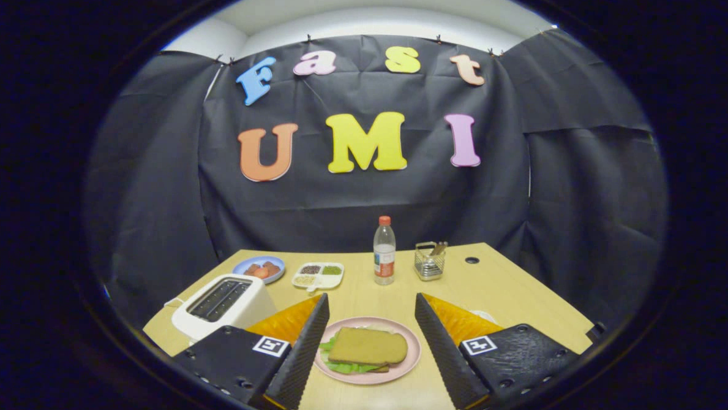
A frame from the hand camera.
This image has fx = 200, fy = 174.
What's the depth to the blue plate at (259, 268)? No need to be exact. Write numbers in words.
Fifty-nine centimetres
Roughly how far is the counter at (507, 292) from the white tray at (318, 276) in the actual scene? No need to be exact. Write numbers in words.
Sixty centimetres
Depth of the counter at (507, 292) from the viewer? No need to be exact. Write numbers in words.
Forty centimetres
distance camera the white tray at (318, 276)
No need to be exact. Write numbers in words.
Fifty-nine centimetres
